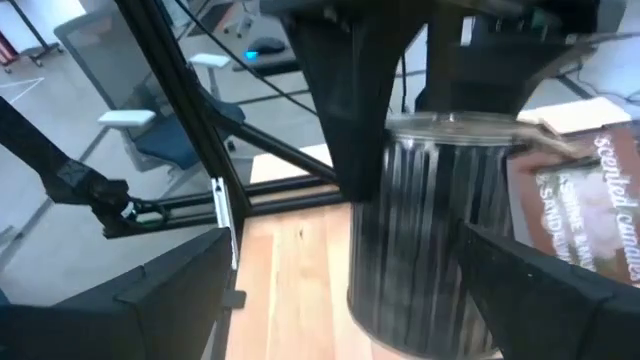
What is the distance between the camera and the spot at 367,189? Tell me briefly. Somewhere near 0.13m.
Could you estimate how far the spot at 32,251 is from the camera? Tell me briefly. Approximately 1.82m.
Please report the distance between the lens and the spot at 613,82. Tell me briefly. That's 2.11m.
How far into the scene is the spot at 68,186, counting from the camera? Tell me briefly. Close to 0.53m.
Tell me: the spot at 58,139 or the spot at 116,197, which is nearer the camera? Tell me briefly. Closer: the spot at 116,197
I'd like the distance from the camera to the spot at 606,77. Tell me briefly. I'd say 2.16m.
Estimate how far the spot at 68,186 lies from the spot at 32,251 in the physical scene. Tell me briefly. I get 1.81m.
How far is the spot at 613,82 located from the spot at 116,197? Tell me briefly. I'd say 2.85m.
